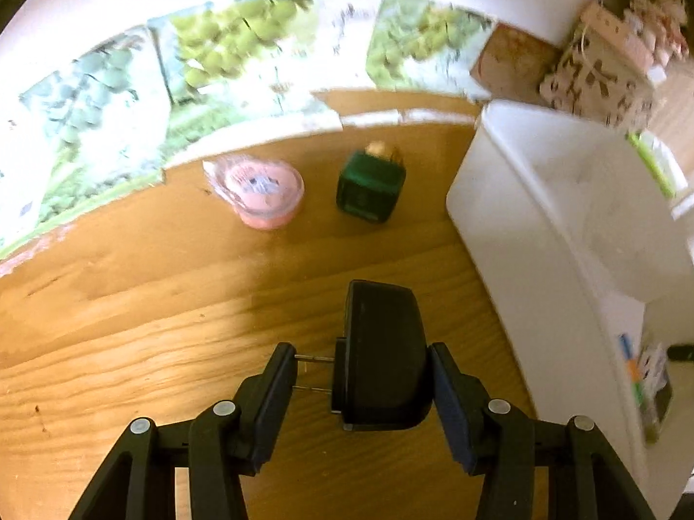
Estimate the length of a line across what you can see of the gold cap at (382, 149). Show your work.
Physical size: about 2.1 cm
Endpoints: (367, 145), (398, 154)
Apparent size = sqrt((398 - 367)^2 + (154 - 145)^2) = 32 px
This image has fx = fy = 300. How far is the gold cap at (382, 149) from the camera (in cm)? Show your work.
Depth = focal length * physical size / apparent size = 300 * 2.1 / 32 = 19.7 cm
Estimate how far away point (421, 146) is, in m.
0.242
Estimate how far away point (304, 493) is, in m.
0.126
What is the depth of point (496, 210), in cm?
16.0
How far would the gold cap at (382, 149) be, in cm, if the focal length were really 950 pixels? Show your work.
Depth = focal length * physical size / apparent size = 950 * 2.1 / 32 = 62.3 cm
